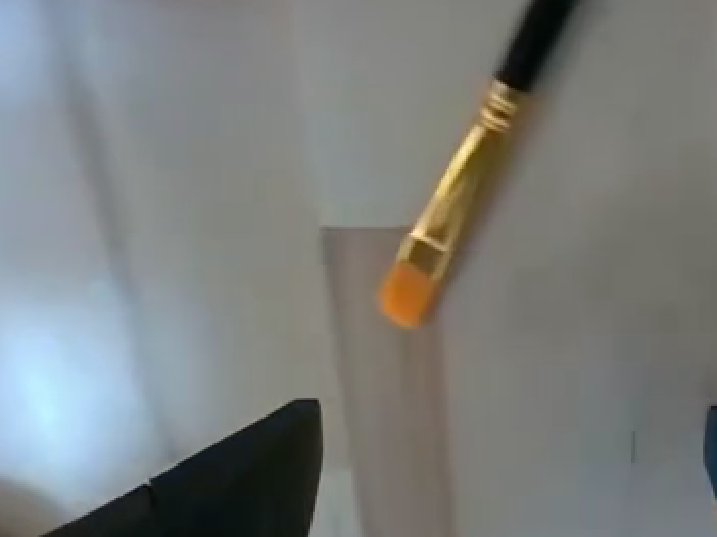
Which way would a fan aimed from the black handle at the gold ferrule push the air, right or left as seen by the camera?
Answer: Left
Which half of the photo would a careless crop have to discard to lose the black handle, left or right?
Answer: Right
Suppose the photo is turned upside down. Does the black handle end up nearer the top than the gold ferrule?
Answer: No
